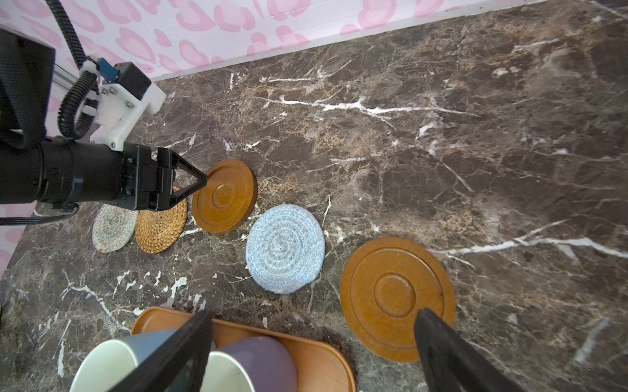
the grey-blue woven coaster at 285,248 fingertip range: 188 millimeters
